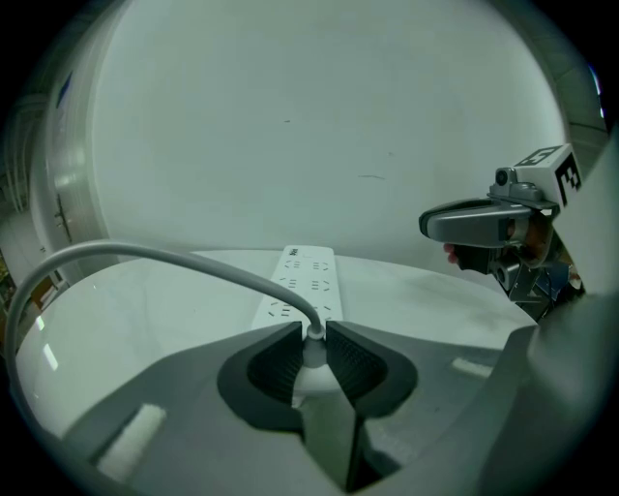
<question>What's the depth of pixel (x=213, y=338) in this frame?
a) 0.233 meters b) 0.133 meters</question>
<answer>b</answer>
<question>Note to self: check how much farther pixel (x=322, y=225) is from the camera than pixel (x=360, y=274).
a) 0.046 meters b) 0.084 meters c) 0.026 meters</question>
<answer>a</answer>
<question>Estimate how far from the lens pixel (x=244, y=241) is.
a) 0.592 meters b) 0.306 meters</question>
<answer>b</answer>
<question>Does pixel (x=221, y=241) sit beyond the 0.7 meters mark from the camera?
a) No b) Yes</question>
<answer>a</answer>
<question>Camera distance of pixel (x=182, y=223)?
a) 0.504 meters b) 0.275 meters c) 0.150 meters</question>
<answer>b</answer>
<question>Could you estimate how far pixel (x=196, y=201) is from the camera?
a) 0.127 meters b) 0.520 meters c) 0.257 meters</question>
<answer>c</answer>
